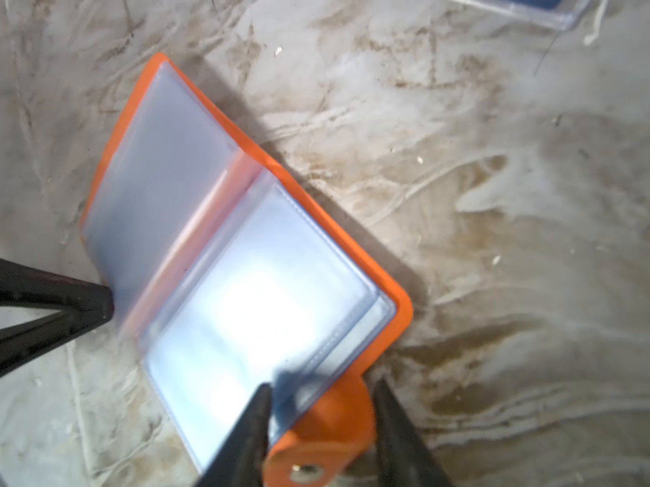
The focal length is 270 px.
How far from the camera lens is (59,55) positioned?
163mm

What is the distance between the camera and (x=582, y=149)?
84mm

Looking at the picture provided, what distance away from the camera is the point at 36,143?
0.544ft

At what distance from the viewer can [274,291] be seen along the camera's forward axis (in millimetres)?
94

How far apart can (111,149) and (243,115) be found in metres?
0.067

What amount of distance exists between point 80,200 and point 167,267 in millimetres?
90

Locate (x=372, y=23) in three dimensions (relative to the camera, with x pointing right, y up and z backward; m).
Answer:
(0.018, 0.080, -0.106)

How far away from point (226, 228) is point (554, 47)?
4.89 inches

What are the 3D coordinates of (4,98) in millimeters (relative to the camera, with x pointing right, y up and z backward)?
(-212, 90, -179)

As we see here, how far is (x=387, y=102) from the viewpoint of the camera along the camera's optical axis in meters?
0.103

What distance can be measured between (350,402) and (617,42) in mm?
131

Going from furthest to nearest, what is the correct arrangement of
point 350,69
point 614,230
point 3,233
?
point 3,233
point 350,69
point 614,230

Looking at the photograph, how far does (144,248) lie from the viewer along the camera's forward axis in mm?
117

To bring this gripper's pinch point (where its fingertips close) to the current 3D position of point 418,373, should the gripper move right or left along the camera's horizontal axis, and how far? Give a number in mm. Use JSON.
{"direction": "right", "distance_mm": 34}

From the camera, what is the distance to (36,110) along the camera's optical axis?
0.167 m

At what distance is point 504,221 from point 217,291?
0.103 metres

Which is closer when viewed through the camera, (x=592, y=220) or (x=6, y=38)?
(x=592, y=220)

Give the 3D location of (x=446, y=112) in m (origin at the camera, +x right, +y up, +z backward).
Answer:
(0.043, 0.043, -0.096)

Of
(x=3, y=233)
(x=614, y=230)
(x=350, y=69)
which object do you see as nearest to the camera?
(x=614, y=230)

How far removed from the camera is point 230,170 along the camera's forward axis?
0.320 ft

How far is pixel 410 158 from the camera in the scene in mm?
99

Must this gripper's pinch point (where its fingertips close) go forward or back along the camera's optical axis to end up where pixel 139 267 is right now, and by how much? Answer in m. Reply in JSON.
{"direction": "forward", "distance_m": 0.023}

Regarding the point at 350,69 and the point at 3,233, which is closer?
the point at 350,69

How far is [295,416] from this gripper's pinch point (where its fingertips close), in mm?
13

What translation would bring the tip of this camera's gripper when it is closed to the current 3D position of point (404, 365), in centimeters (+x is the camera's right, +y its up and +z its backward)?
(2.9, 1.0, -0.1)

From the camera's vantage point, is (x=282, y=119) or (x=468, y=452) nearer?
(x=468, y=452)

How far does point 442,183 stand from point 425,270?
1.14 inches
